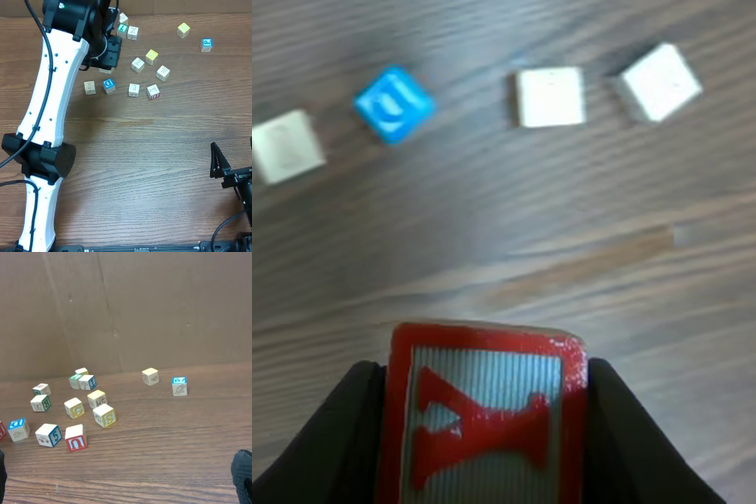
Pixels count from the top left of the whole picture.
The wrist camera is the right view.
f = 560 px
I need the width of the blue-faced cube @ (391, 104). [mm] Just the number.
33
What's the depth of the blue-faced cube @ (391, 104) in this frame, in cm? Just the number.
28.1
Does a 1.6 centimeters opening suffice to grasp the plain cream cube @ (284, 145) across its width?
no
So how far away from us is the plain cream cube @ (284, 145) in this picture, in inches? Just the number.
11.1
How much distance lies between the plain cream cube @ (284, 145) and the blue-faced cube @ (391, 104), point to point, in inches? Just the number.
2.3
